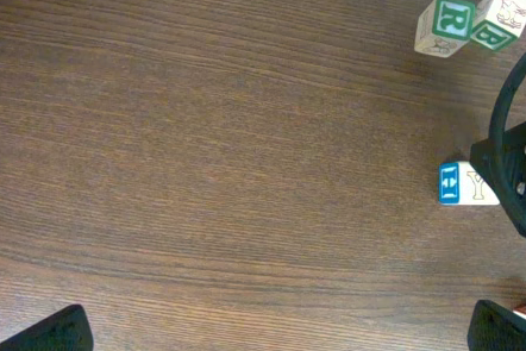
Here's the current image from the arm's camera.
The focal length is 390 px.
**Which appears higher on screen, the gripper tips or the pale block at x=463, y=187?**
the pale block at x=463, y=187

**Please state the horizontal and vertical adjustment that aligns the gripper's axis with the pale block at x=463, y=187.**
0.128 metres to the right; 0.047 metres down

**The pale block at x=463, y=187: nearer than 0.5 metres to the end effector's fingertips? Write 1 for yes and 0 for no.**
1

